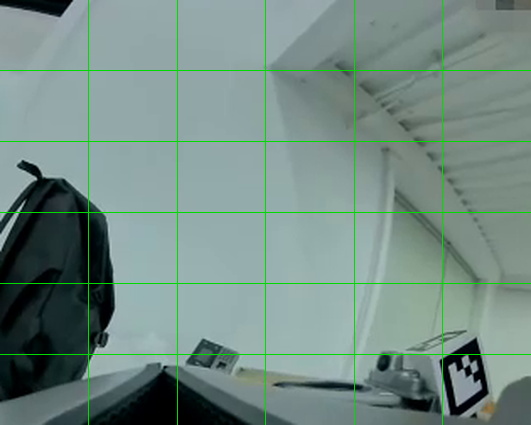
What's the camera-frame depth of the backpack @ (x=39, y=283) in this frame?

29.1 cm

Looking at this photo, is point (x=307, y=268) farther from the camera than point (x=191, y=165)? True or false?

true

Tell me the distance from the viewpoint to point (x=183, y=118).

122.7 cm

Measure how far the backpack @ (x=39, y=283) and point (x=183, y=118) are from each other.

111.1 cm

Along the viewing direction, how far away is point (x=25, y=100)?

77.8 cm

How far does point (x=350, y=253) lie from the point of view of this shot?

180.9 cm

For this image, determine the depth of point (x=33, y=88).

80.0 cm

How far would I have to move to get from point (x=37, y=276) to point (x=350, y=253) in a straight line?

179.1 cm

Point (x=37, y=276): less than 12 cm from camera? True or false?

false

